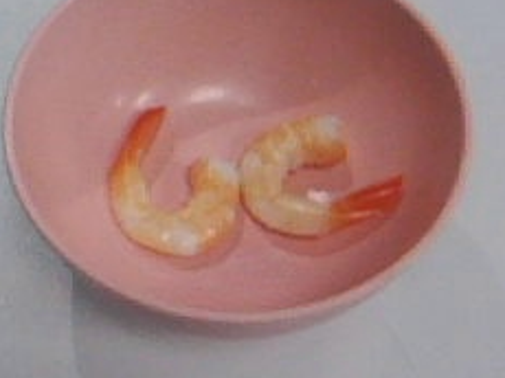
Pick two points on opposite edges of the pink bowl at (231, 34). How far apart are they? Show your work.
Physical size ≈ 13.3 cm
Opposite edges: (5, 132), (468, 132)
Apparent size = 468 - 5 = 463 px
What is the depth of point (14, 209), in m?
0.373
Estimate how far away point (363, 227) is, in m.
0.338
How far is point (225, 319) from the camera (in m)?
0.279
